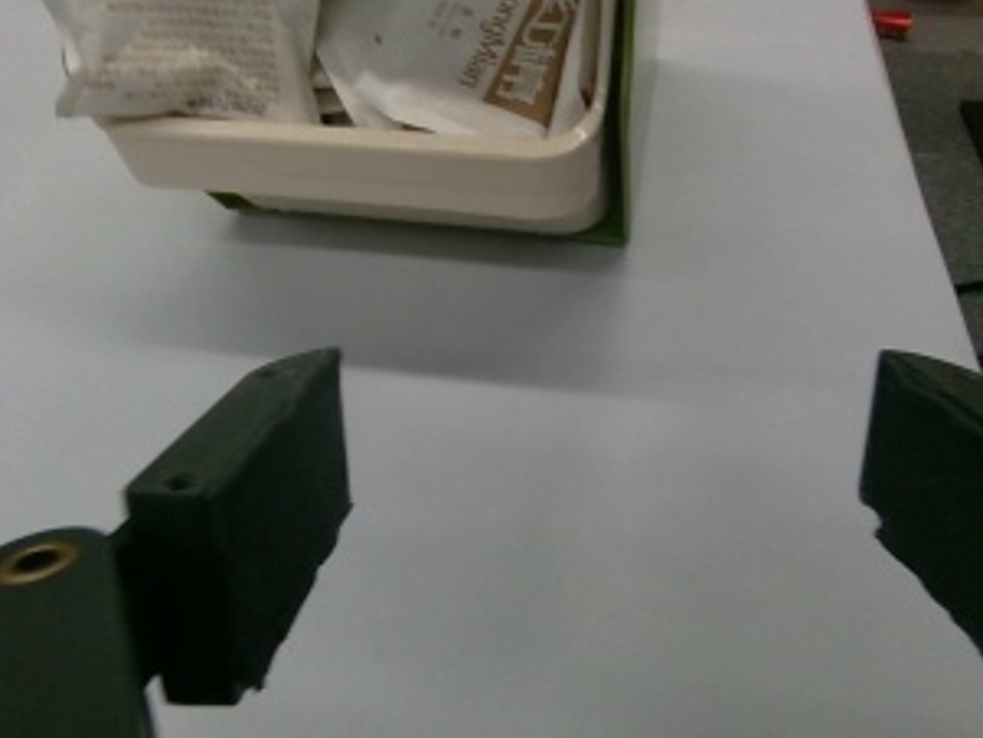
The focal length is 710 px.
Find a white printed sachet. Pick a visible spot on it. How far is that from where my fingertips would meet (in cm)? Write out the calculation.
Where the fingertips would meet: at (603, 387), depth ≈ 11.2 cm
White printed sachet: at (184, 27), depth ≈ 16.1 cm
Ahead = object depth - fingertip depth = 16.1 - 11.2 = 4.9 cm
Right of the fingertips ≈ -9.2 cm
Down from the fingertips ≈ -7.9 cm
Total distance = sqrt(ahead^2 + right^2 + down^2) = sqrt(4.9^2 + (-9.2)^2 + (-7.9)^2) = 13.1 cm
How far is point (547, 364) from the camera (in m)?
0.199
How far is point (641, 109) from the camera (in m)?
0.275
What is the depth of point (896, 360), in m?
0.092
